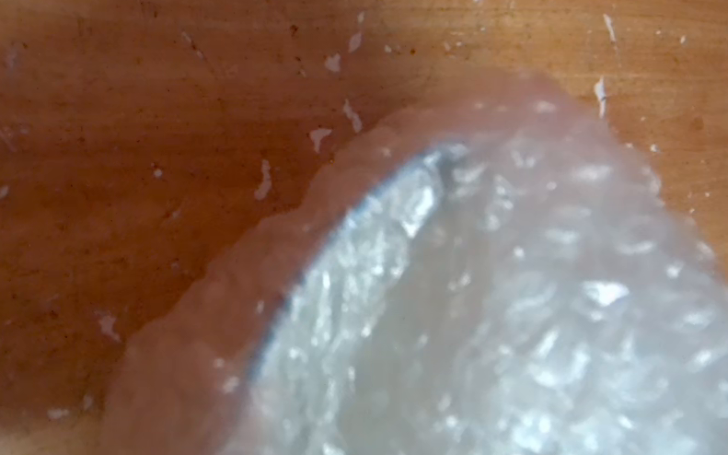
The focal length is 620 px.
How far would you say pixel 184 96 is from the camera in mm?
123

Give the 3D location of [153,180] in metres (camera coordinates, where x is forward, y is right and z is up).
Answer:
(0.121, -0.043, 0.009)

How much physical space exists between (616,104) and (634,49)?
0.020 meters

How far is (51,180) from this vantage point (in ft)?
0.350

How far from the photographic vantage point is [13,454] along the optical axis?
11.2 cm

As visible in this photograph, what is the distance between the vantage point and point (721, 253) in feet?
1.005

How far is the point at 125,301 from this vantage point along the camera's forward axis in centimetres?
12.2

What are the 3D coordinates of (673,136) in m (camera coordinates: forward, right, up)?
(0.266, 0.110, 0.034)

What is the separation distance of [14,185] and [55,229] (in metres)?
0.012

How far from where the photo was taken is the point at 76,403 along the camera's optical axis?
11.9 centimetres

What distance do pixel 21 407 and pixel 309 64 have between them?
9.2cm

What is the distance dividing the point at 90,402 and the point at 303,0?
9.4 cm

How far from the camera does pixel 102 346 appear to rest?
0.121m

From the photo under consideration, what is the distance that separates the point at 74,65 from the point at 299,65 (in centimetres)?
5.4

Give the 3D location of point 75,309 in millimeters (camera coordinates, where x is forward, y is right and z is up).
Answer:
(115, -56, -16)

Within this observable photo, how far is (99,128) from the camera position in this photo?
11.1cm

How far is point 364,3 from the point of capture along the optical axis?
0.152 meters

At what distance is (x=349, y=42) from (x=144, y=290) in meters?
0.074
